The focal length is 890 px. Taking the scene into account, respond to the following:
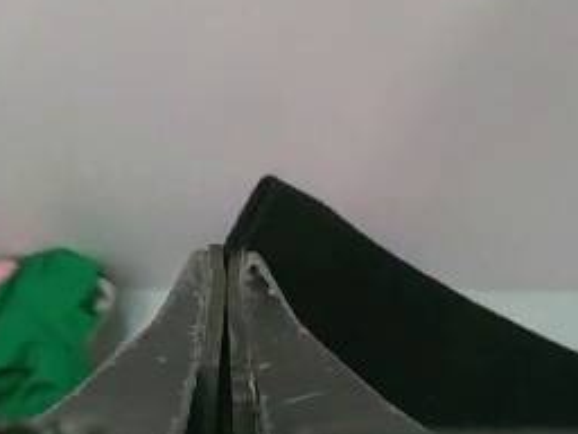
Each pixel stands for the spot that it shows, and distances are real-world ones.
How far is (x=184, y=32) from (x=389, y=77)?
187mm

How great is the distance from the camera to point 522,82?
2.367 feet

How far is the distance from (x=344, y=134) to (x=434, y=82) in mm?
105

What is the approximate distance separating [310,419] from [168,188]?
2.850 ft

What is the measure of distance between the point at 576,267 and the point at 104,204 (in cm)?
50.0

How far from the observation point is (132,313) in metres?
1.052

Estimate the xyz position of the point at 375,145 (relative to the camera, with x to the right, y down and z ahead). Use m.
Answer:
(0.078, -0.066, 0.813)

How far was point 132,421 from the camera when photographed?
78 millimetres

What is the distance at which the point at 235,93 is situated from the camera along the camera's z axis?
0.816m

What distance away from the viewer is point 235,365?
0.096 meters

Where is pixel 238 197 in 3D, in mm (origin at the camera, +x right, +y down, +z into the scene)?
(-54, -21, 914)

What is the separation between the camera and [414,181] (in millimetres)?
830

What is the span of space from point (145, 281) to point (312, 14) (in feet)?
1.510

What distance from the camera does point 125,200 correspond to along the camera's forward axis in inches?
38.17

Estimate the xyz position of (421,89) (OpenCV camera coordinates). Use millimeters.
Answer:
(111, -109, 753)

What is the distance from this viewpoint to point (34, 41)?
2.755 feet

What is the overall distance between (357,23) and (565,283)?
0.337 metres

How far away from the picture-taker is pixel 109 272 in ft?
3.523
